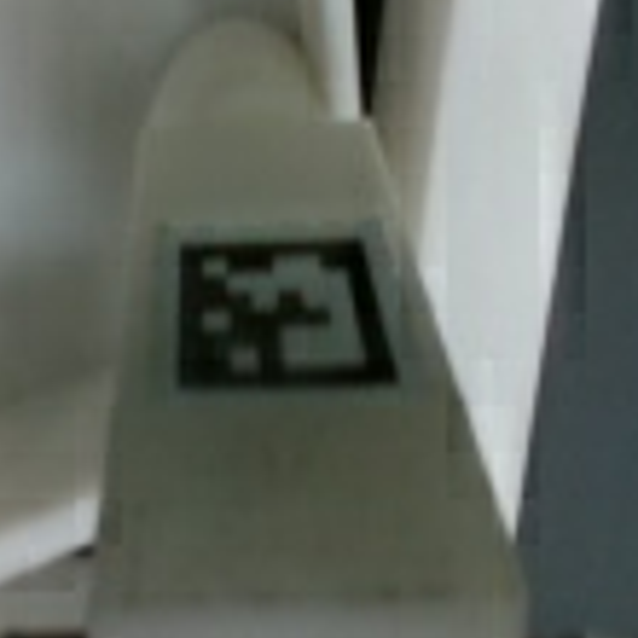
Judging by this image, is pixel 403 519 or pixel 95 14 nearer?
pixel 403 519

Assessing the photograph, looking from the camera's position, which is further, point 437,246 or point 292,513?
point 437,246

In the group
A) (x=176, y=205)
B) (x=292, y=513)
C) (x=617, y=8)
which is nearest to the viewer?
(x=292, y=513)

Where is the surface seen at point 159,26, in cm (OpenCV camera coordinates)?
(-2.5, -2.6, 14.3)

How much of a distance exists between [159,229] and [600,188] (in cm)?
10.1

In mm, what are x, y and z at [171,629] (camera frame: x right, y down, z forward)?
(-10, 12, 64)

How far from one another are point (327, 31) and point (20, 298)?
5.6 cm

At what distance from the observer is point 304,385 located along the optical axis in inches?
3.13

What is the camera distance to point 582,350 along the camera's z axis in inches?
6.89

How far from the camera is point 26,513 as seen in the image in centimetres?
13.6

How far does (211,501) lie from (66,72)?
3.29 inches

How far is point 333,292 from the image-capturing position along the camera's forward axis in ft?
0.290

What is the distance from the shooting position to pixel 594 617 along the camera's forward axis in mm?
188

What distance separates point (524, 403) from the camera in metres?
0.139

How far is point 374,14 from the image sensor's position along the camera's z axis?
152 millimetres

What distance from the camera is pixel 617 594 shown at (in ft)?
0.618

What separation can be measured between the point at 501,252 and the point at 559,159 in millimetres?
11

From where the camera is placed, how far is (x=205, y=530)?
0.068m

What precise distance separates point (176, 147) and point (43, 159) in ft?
0.160

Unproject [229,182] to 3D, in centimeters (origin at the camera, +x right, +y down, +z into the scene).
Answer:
(-1.0, -0.8, 10.0)

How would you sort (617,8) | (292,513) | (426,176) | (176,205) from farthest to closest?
(617,8) → (426,176) → (176,205) → (292,513)
